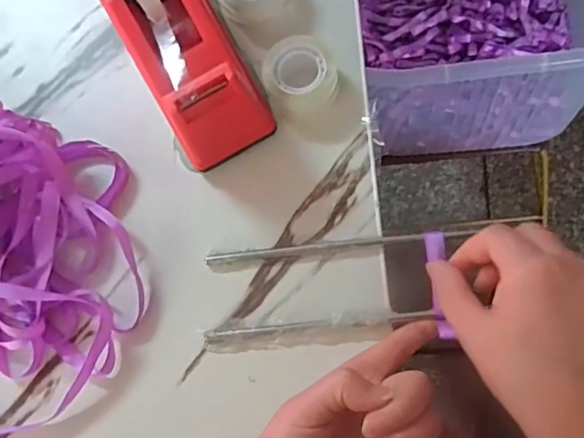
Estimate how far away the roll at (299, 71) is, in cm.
35.1
